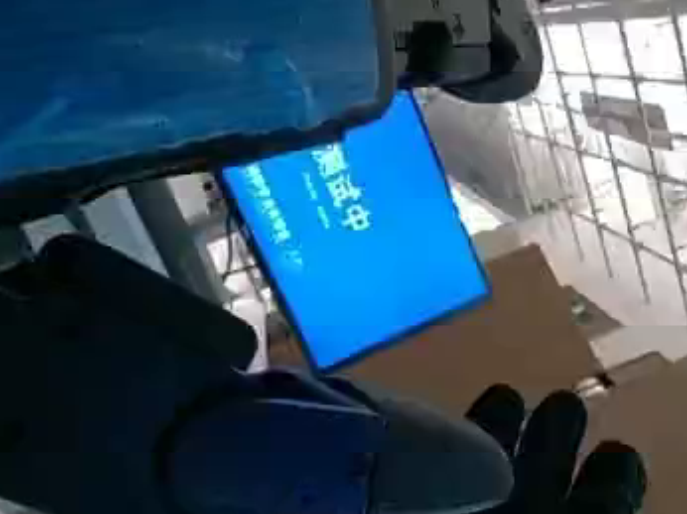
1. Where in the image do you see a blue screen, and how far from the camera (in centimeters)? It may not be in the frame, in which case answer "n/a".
column 360, row 233, 130 cm
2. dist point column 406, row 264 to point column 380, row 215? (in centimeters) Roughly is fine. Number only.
10
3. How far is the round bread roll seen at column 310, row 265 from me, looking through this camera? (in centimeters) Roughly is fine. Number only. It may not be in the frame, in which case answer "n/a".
n/a
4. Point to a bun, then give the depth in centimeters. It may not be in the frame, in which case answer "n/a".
n/a
